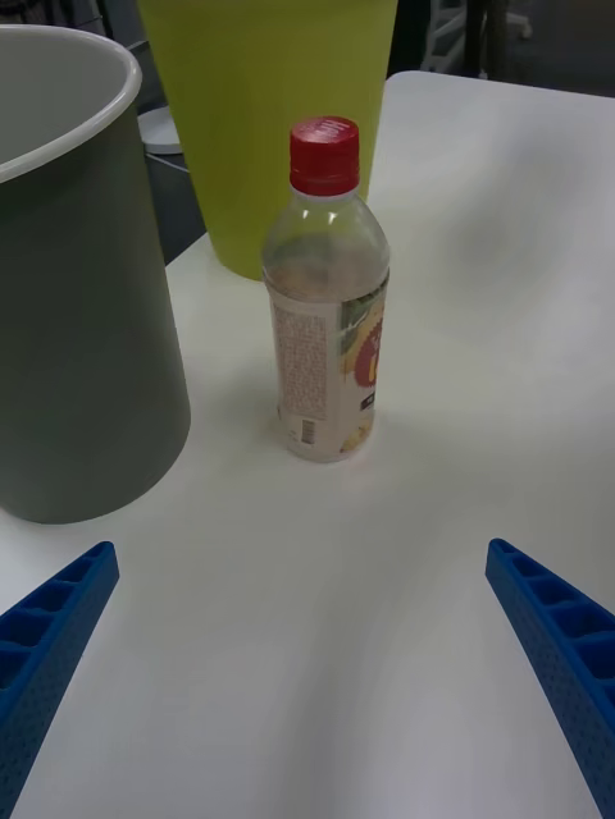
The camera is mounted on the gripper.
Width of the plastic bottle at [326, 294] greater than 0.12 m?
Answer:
no
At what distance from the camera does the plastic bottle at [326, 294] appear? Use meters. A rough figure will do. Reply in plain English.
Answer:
The plastic bottle at [326, 294] is at a depth of 0.25 m.
